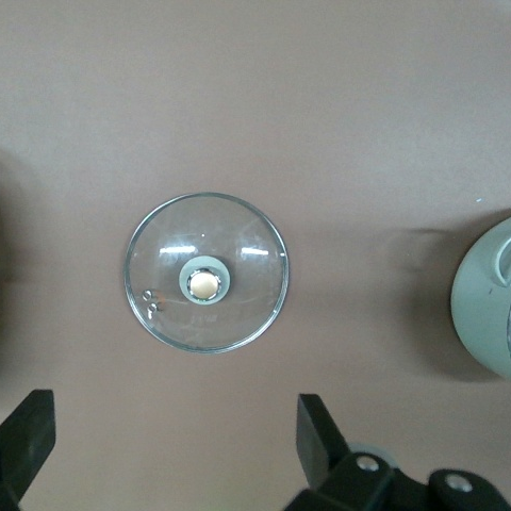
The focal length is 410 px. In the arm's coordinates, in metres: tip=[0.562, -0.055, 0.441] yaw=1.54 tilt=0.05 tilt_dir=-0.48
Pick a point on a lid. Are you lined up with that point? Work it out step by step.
Lid: at (205, 272)
Where the gripper would land: (202, 264)
Offset right in the image ≈ 0.005 m
Offset up in the image ≈ -0.009 m
Image right, in the arm's axes = (cos(yaw), sin(yaw)) = (cos(1.54), sin(1.54)) = (0.031, 1.000)
Image up, in the arm's axes = (-sin(yaw), cos(yaw)) = (-1.000, 0.031)
Move = offset right × image right + offset up × image up = 0.005 × (0.031, 1.000) + (-0.009) × (-1.000, 0.031) = (0.009, 0.005) m
Target = tip + move = (0.562, -0.055) + (0.009, 0.005) = (0.571, -0.050) m
Distance to move = √(0.009² + 0.005²) = 0.010 m
Lined up (within 0.02 m)? 0.010 < 0.02, so yes
